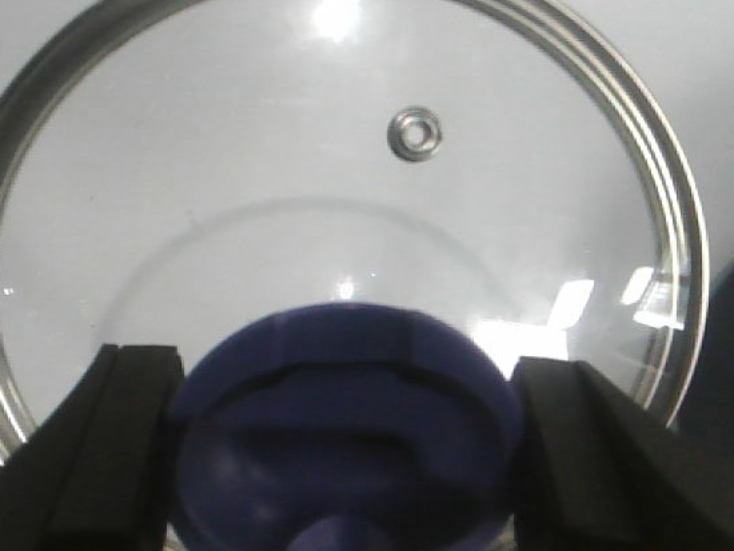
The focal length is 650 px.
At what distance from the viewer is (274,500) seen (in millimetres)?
97

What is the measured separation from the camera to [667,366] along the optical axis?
180 mm

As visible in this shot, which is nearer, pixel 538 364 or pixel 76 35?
pixel 538 364

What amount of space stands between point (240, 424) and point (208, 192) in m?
0.155

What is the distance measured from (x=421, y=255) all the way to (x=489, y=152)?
0.150ft

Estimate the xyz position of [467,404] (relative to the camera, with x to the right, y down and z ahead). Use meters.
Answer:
(0.014, 0.019, 0.096)

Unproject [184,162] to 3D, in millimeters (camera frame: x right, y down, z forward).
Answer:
(-65, -40, 229)

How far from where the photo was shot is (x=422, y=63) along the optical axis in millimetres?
226

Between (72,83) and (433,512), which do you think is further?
(72,83)

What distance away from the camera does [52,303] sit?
227mm

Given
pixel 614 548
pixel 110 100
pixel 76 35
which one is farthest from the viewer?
pixel 110 100

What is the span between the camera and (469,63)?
0.231m

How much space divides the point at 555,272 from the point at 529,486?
155mm

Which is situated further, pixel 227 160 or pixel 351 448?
pixel 227 160

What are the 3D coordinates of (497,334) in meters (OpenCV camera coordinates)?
(0.048, 0.021, 0.243)

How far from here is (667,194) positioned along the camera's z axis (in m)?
0.171

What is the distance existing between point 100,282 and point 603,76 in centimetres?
17.8

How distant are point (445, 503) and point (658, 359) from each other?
0.352 feet

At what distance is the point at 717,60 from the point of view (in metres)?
0.247

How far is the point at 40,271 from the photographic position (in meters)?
0.227

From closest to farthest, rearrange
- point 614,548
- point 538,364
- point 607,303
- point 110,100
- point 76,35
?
point 614,548 → point 538,364 → point 76,35 → point 110,100 → point 607,303

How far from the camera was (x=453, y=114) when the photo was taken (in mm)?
238

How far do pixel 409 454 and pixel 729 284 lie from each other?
213mm
